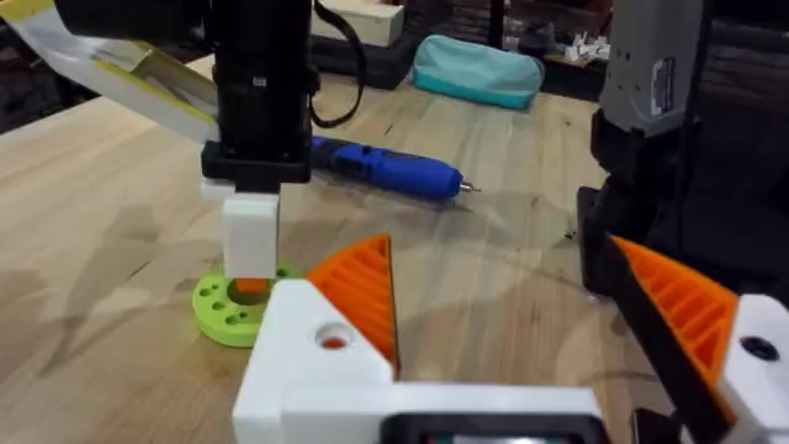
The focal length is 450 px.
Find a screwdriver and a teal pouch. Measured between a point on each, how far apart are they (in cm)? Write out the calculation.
Screwdriver: pixel (387, 169), depth ≈ 51.6 cm
Teal pouch: pixel (475, 70), depth ≈ 81.4 cm
Gap in the image plane ≈ 26.7 cm
Depth gap = 81.4 - 51.6 = 29.8 cm
Total distance = sqrt(gap in the image plane^2 + depth gap^2) = sqrt(26.7^2 + 29.8^2) = 40.0 cm
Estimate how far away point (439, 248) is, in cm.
45.7
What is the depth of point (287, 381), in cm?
9.3
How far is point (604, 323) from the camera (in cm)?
39.4
